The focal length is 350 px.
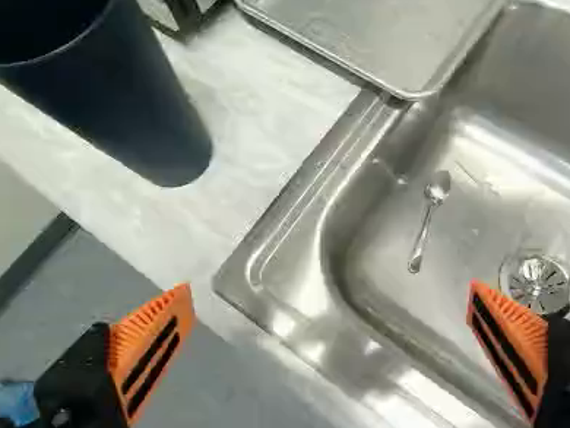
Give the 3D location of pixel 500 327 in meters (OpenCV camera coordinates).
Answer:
(0.091, 0.048, 0.135)

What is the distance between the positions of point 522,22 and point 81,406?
50.2 centimetres

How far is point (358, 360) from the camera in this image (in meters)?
0.268

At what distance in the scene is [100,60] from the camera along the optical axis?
0.185 meters

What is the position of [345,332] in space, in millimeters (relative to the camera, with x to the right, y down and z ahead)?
(49, 96, 275)

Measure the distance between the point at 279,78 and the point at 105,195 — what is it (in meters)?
0.199

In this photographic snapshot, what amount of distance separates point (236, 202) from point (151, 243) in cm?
8.2

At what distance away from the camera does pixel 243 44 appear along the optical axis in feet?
1.208

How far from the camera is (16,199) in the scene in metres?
1.096

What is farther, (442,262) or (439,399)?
(442,262)

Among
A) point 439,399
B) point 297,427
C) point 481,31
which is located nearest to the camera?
point 439,399

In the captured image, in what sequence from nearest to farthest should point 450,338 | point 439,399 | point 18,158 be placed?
point 439,399
point 18,158
point 450,338

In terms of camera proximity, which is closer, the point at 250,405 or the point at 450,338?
the point at 450,338

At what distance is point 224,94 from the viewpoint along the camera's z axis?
0.355 metres

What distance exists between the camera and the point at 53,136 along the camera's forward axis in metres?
0.370

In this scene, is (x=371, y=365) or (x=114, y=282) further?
(x=114, y=282)

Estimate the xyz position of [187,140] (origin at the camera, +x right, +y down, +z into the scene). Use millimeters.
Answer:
(-74, -57, 283)

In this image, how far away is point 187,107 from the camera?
10.62 inches

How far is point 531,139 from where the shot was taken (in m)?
0.465

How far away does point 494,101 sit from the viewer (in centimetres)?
46.2

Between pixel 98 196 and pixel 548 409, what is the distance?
0.362 metres

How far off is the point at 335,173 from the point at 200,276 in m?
0.149

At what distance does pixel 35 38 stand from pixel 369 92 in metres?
0.256
